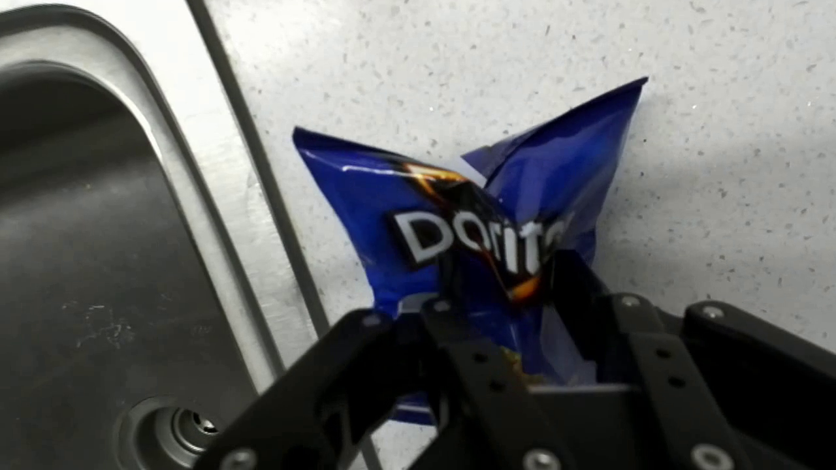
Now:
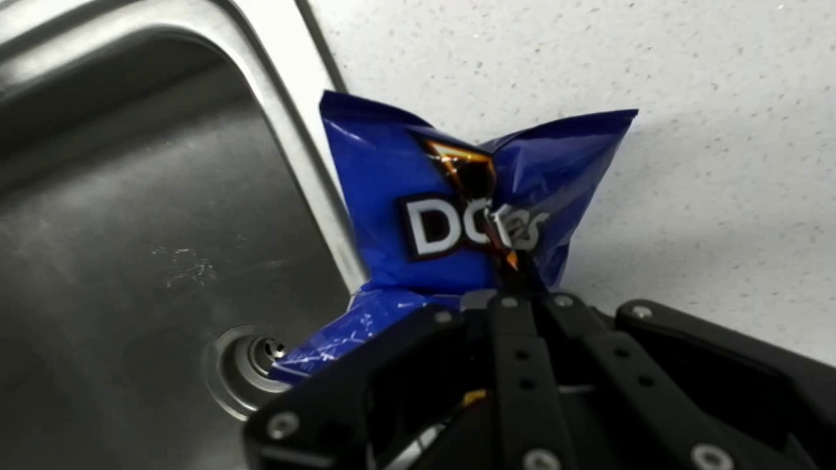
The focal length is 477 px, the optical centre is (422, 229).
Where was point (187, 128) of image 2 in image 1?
[110, 171]
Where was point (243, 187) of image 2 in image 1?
[172, 241]
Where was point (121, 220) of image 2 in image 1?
[28, 268]
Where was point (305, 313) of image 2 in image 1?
[235, 388]
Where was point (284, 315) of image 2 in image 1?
[210, 388]
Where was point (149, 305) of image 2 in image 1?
[56, 365]
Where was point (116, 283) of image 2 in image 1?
[18, 338]
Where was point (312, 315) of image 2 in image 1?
[242, 391]
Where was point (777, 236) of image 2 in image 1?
hidden
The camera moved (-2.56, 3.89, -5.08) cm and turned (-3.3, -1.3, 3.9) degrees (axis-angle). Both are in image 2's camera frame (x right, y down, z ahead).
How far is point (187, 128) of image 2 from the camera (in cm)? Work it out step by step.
In image 1: (110, 171)
Lens distortion: small
With the camera's turn undone = (110, 171) rotated by (3.3, 1.3, -3.9) degrees = (119, 165)
Parallax in x = 119 - 187 = -68 px
Pixels from centre = 119 - 422 = -303 px
Depth = (focal length * move right - pixels from centre * move ahead) / parallax = (477 * (-2.56) - (-303) * (-5.08)) / (-68) = (-1221.12 - 1539.24) / (-68) = -2760.36 / (-68) = 40.6 cm
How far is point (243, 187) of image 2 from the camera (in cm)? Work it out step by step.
In image 1: (172, 241)
Lens distortion: small
With the camera's turn undone = (172, 241) rotated by (3.3, 1.3, -3.9) degrees = (186, 230)
Parallax in x = 186 - 243 = -57 px
Pixels from centre = 186 - 422 = -236 px
Depth = (focal length * move right - pixels from centre * move ahead) / parallax = (477 * (-2.56) - (-236) * (-5.08)) / (-57) = (-1221.12 - 1198.88) / (-57) = -2420 / (-57) = 42.5 cm
